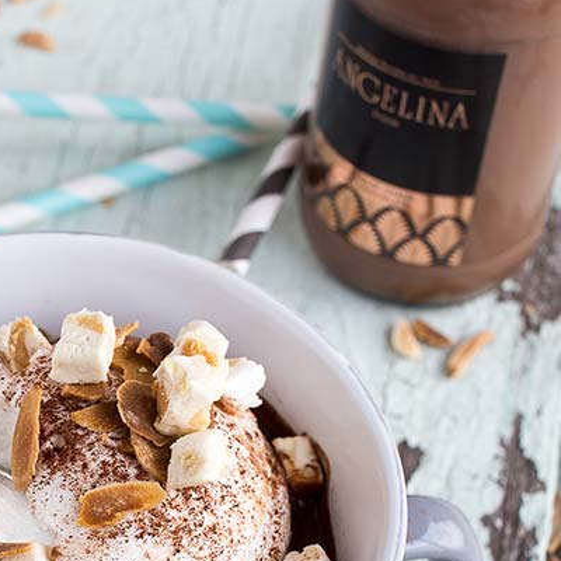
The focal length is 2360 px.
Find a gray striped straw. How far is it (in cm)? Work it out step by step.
Pixel: (265, 198)
Opposite edges: (229, 269), (307, 112)
Size in pixels = sqrt((307 - 229)**2 + (269 - 112)**2) = 175 px
Actual size ~ 4.1 cm
Distance from the camera = focal length * actual size / size in pixels = 2360 * 4.1 / 175 = 55.3 cm
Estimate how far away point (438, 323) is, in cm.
56.0
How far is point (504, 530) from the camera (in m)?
0.53
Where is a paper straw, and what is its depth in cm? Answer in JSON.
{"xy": [51, 201], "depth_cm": 56.9}
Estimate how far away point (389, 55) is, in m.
0.51
